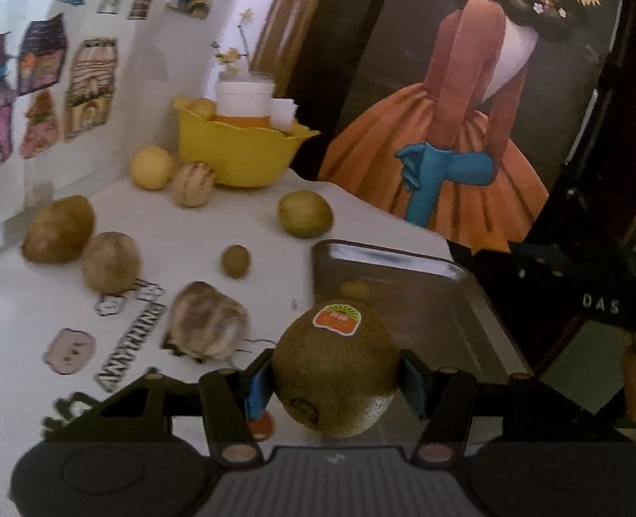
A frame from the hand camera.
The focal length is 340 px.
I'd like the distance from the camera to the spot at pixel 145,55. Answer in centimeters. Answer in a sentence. The spot at pixel 145,55 lies at roughly 30.9 cm from the camera.
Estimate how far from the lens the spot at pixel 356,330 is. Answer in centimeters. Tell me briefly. The depth of the spot at pixel 356,330 is 13.1 cm.
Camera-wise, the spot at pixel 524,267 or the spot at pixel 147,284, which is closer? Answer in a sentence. Looking at the spot at pixel 524,267 and the spot at pixel 147,284, the camera sits closer to the spot at pixel 524,267.
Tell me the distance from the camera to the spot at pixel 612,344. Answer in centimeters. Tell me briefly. The depth of the spot at pixel 612,344 is 54.6 cm.
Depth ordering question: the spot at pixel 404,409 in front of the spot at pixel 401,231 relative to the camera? yes
